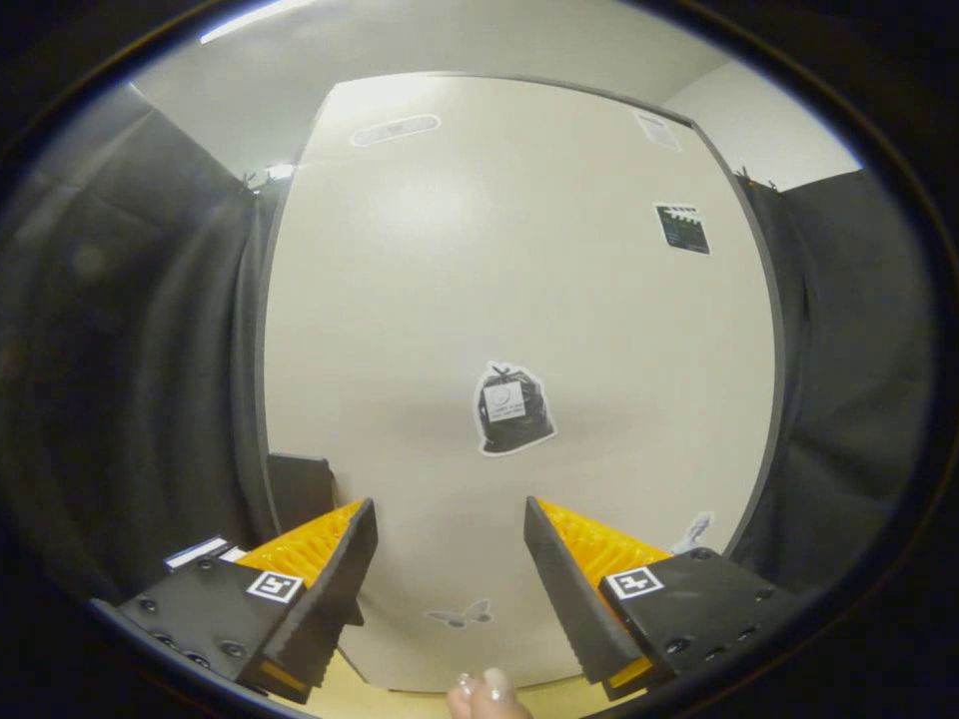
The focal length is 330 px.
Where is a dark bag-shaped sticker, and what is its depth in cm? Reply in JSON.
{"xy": [514, 420], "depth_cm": 19.7}
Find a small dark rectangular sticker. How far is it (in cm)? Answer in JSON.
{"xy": [678, 216], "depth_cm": 19.8}
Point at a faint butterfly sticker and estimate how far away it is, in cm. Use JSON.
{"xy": [444, 617], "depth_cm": 18.6}
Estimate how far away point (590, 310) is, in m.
0.198
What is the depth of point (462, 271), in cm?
20.6
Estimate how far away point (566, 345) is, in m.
0.198
